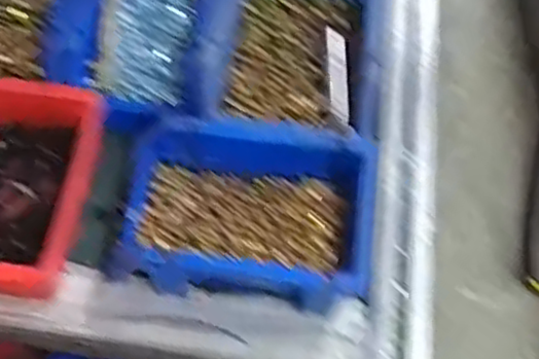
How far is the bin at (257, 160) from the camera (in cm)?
49.4
